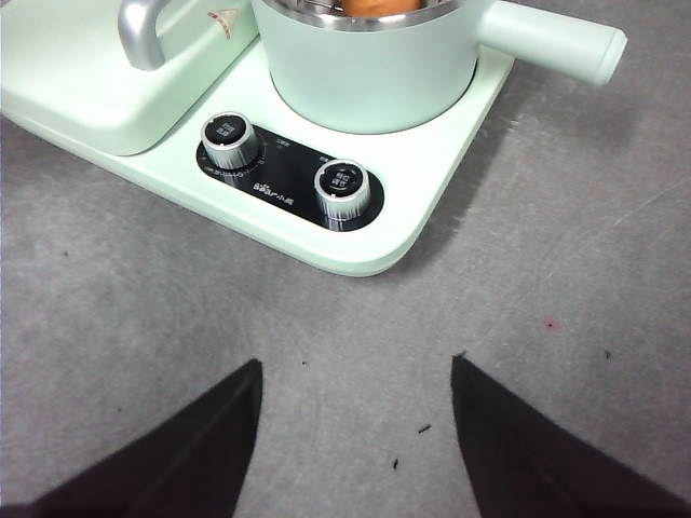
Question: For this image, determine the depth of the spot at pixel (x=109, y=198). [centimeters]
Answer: I'd estimate 38.7 cm.

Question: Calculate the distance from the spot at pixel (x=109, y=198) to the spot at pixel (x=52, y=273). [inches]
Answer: About 2.8 in apart.

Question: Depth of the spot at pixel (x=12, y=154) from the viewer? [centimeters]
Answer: Its depth is about 41.5 cm.

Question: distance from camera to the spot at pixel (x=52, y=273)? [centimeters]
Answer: Roughly 35.7 cm from the viewpoint.

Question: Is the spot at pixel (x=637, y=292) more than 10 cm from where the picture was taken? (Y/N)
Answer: Y.

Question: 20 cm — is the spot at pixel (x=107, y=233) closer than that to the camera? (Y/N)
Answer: N.

